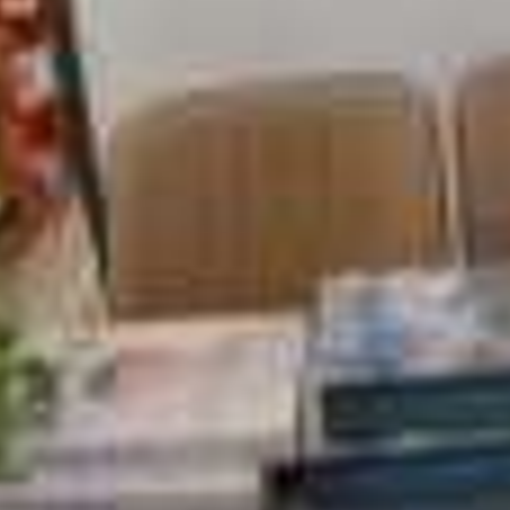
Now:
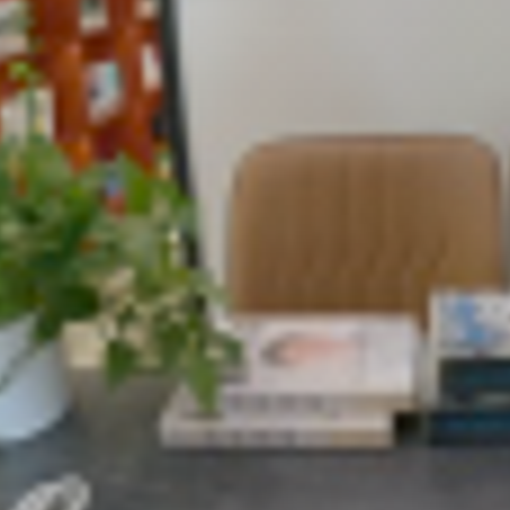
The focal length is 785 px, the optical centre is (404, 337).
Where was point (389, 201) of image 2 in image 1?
[296, 160]
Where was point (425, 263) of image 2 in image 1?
[348, 234]
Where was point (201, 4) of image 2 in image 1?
out of view
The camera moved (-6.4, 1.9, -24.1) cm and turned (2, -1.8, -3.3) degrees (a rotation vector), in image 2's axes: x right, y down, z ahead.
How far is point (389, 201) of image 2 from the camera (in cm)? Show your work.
Match in image 1: (296, 160)
Lens distortion: small
Corrected for the turn = (296, 160) rotated by (-2, 1.8, 3.3) degrees = (331, 184)
Shift in x = 331 - 389 = -58 px
Pixels from centre = 331 - 404 = -73 px
Depth = (focal length * move right - pixels from centre * move ahead) / shift = (785 * (-6.4) - (-73) * (-24.1)) / (-58) = (-5024 - 1759.3) / (-58) = -6783.3 / (-58) = 117.0 cm
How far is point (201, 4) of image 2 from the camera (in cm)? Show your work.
Match in image 1: out of view, so can't triangulate
Depth ≈ 155.3 cm
